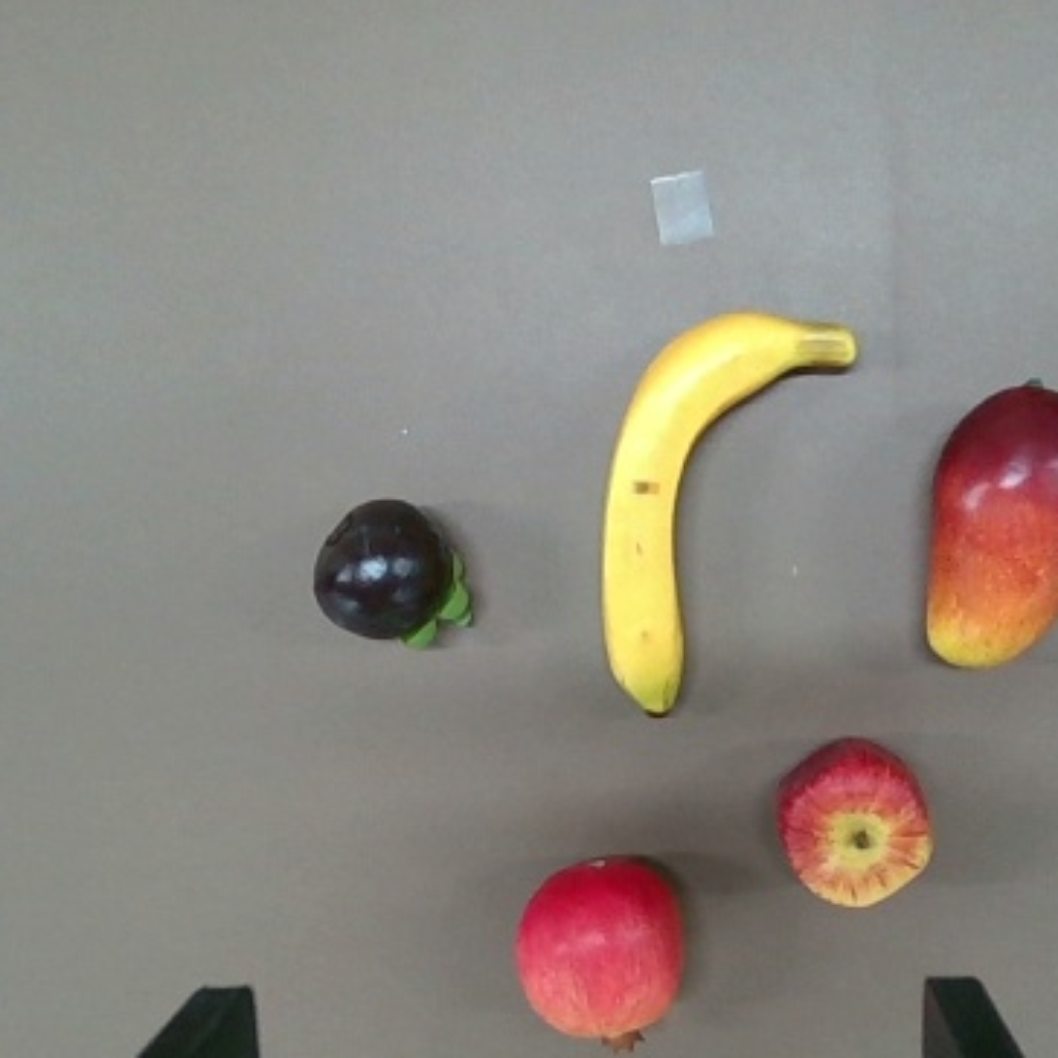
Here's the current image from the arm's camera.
gripper opening for the apple located at (850,803) - 2.5 inches
the banana depth - 18.8 inches
